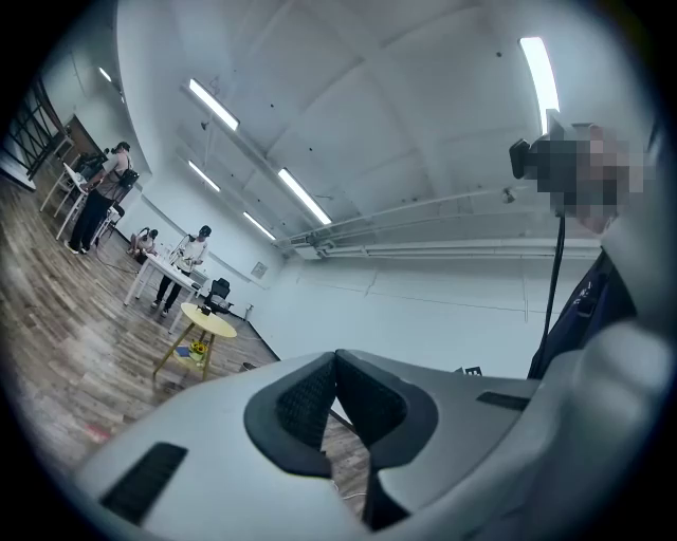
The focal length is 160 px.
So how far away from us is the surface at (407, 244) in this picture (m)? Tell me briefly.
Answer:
Roughly 2.76 m.
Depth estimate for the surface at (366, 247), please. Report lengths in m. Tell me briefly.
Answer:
3.29 m, roughly.
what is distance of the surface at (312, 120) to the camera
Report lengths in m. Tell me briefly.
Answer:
Depth: 2.35 m.
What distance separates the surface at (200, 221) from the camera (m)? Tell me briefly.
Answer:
Approximately 4.77 m.
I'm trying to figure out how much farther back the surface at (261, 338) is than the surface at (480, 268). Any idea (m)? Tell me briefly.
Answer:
Estimated 2.55 m.
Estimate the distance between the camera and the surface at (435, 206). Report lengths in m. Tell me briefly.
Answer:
2.98 m, roughly.
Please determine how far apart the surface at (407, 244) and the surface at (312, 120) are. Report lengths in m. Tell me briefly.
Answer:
approx 2.95 m
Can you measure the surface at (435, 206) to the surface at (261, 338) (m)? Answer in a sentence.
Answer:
It comes to 6.32 m.
